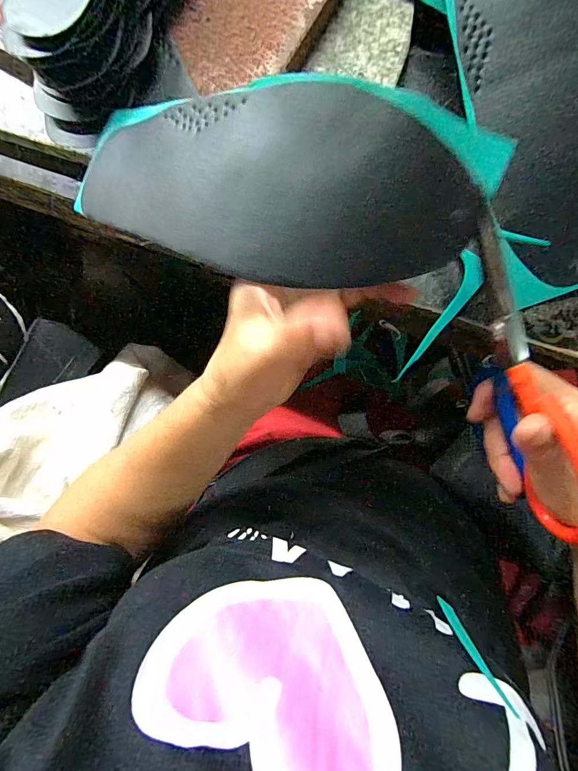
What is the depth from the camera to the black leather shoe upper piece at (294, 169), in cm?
20.9
